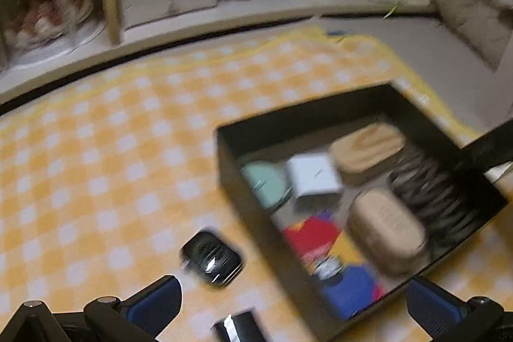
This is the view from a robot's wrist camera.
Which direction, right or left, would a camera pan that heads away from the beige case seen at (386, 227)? left
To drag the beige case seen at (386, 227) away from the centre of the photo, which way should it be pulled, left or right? right
